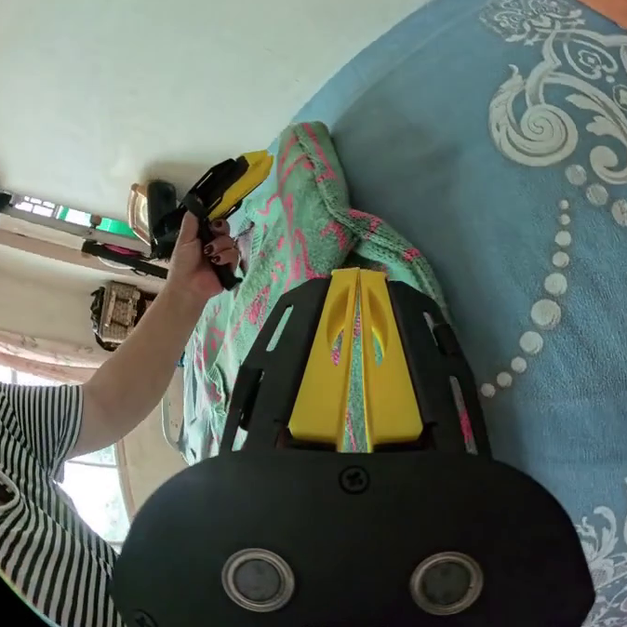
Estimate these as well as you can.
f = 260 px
Does the spot at <314, 71> appear deeper in the image than the spot at <157, 473>? (Y/N)
N.
I want to know how far the spot at <418, 249> is from the camera. Tell me briefly.
That's 23.2 centimetres.
Determine whether the spot at <531, 324> is positioned at a distance of less than 7 centimetres from the camera. (Y/N)
N.
Find how much deeper the spot at <236, 60> is than the spot at <441, 226> in this image. Tell me briefly.
Depth difference is 16.5 centimetres.
